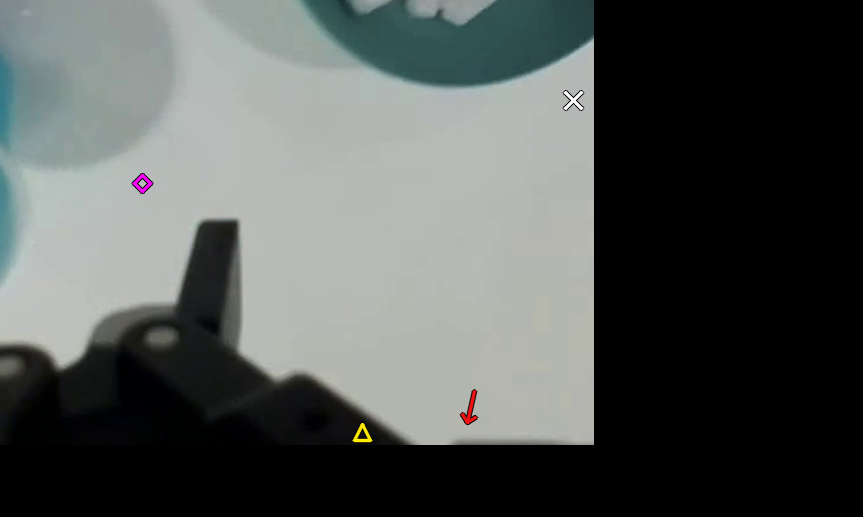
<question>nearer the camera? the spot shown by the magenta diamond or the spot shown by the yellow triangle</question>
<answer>the spot shown by the yellow triangle</answer>
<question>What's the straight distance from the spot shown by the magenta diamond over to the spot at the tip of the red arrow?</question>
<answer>about 27.0 centimetres</answer>
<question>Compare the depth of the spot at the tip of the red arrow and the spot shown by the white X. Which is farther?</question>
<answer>the spot at the tip of the red arrow</answer>
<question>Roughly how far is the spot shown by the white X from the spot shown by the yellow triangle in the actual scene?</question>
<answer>about 39.0 centimetres</answer>
